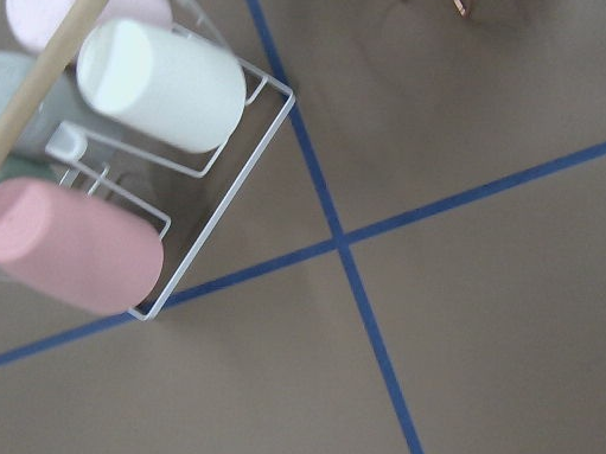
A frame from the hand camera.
Query: So how far away from us is the point at (x=600, y=31) in this picture (centimetres)? Digits only.
Result: 42.8
Query: the camera and the point at (x=117, y=309) less than 66cm apart? (Y/N)
Result: Y
Query: Compute the norm of the vector from the point at (x=476, y=339) to the point at (x=158, y=256). Use centimetres. Digits only.
Result: 24.4
Query: distance from camera to the point at (x=158, y=256) (centimetres)? Digits only.
Result: 39.5
Query: Measure the straight-line distance from the point at (x=206, y=102) to the point at (x=388, y=295). Use centimetres. Digits only.
Result: 19.9
Query: Estimate how far from the lens the point at (x=476, y=339) is. Use centimetres. Digits only.
Result: 41.4
